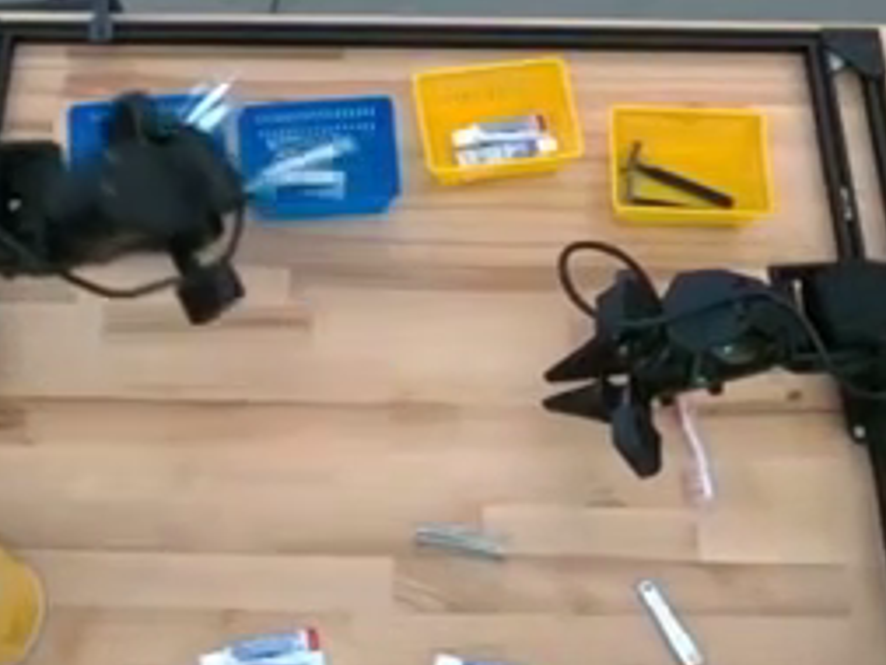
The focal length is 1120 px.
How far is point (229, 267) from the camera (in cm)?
82.2
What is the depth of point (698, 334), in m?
0.797
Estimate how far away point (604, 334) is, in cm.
86.8
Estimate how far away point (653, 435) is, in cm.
86.2
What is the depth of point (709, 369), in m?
0.870
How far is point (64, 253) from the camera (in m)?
0.746
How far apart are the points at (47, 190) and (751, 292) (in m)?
0.486
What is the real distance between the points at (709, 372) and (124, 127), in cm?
48.9
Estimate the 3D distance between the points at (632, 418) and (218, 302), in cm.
32.6
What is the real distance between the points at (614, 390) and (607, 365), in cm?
6.1
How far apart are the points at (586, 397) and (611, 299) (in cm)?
9.3
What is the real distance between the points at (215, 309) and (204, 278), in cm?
2.4
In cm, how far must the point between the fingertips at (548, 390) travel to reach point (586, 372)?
3.7
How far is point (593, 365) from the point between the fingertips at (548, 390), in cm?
4.5
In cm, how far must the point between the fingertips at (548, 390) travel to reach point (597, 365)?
4.7
